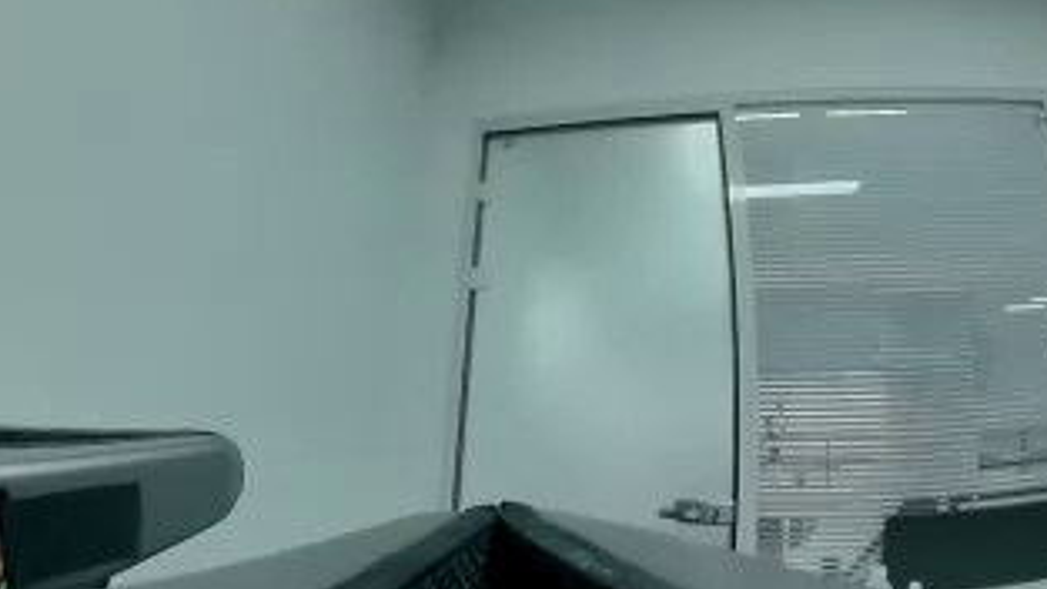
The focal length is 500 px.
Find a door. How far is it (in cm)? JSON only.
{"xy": [587, 332], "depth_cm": 165.7}
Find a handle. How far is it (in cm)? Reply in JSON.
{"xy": [694, 510], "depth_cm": 139.8}
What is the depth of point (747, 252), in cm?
154.3
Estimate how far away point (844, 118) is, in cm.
155.2
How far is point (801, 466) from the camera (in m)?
1.321
